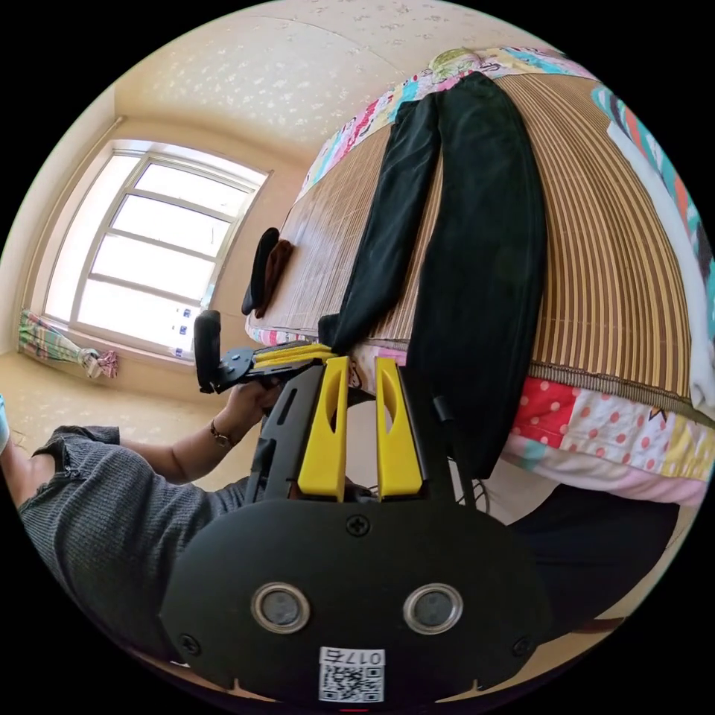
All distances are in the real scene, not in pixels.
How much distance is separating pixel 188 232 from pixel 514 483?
8.735ft

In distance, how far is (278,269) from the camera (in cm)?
79.4

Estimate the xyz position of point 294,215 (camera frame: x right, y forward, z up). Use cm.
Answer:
(-33.3, 96.1, 83.0)

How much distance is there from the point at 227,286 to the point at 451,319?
5.802 feet

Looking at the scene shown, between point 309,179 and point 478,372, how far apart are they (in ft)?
5.110

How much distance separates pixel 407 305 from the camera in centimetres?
25.4

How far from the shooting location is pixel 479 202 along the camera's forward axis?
0.180 metres

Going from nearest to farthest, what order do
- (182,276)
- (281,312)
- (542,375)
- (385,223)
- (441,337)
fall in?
(542,375) → (441,337) → (385,223) → (281,312) → (182,276)

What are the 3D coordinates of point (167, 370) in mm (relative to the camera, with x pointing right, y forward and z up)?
(-1502, 1275, -41)

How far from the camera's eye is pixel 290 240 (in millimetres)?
846

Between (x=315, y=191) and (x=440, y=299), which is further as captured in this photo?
(x=315, y=191)

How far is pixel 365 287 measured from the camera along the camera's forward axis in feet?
1.003

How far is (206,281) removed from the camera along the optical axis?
1456 mm

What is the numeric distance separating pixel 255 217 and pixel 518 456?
2.067 metres

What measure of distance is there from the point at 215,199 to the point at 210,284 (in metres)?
0.886

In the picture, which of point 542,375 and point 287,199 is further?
point 287,199

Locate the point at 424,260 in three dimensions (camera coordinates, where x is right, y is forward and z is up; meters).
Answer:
(0.082, 0.218, 0.122)

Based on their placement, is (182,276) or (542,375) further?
(182,276)

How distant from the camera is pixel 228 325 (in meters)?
1.513

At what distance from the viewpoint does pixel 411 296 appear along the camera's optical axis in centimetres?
25.2

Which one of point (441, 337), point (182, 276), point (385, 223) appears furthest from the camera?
point (182, 276)

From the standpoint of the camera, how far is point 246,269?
4.838 ft

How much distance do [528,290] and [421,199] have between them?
0.240m
